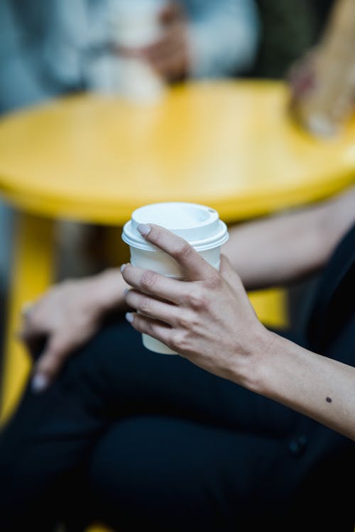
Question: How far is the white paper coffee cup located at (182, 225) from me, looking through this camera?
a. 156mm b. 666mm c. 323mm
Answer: b

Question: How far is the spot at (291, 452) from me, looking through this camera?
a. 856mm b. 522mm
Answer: a

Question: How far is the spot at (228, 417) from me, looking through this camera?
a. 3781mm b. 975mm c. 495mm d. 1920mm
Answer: b

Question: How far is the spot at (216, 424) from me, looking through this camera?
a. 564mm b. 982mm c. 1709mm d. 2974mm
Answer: b

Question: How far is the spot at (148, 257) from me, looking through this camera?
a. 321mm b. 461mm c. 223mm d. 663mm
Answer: d

